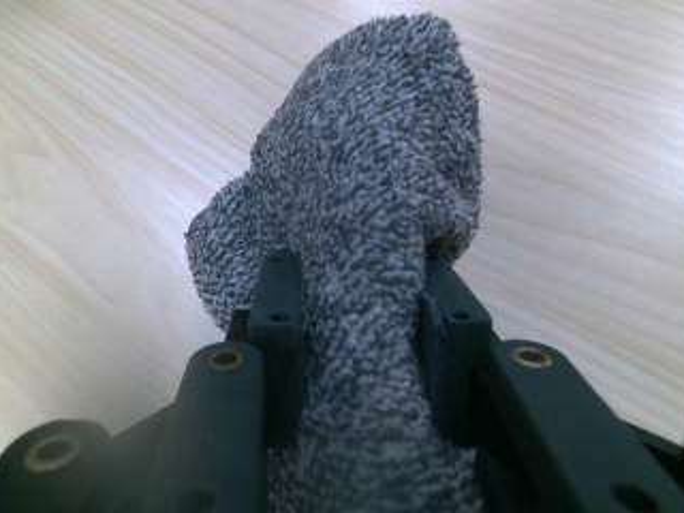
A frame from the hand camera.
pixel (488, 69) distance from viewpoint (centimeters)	21.8
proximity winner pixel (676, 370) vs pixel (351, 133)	pixel (351, 133)
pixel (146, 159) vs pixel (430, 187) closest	pixel (430, 187)
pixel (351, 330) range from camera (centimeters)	8.2
